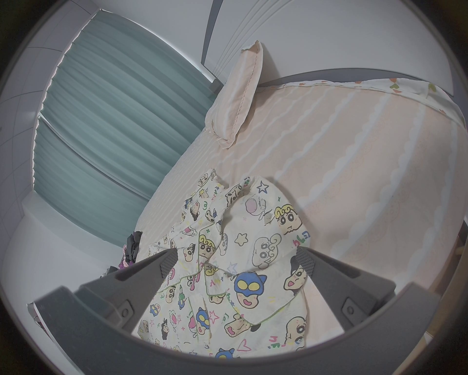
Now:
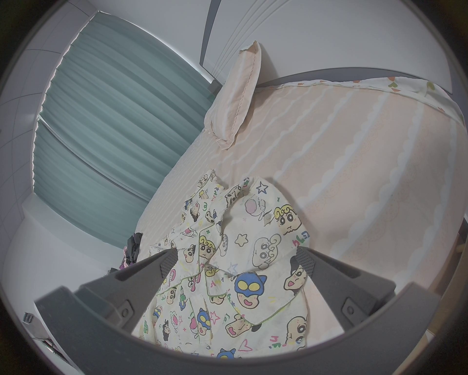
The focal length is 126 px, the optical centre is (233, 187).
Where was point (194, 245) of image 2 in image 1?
[193, 244]
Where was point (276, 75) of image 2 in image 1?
[278, 75]
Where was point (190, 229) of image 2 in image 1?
[189, 228]
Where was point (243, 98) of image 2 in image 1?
[244, 97]
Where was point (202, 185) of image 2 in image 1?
[203, 184]
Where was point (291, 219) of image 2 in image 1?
[291, 219]
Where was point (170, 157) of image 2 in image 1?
[170, 156]
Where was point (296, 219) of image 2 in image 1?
[297, 219]
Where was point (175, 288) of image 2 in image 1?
[174, 287]
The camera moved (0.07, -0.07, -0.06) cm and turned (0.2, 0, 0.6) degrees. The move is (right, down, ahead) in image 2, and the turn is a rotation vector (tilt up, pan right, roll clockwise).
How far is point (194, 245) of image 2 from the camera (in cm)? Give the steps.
In image 1: (193, 244)
Lens distortion: too large to triangulate
Depth ≈ 26.3 cm
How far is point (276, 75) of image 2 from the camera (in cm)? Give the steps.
In image 1: (278, 75)
Lens distortion: too large to triangulate
Depth ≈ 40.1 cm
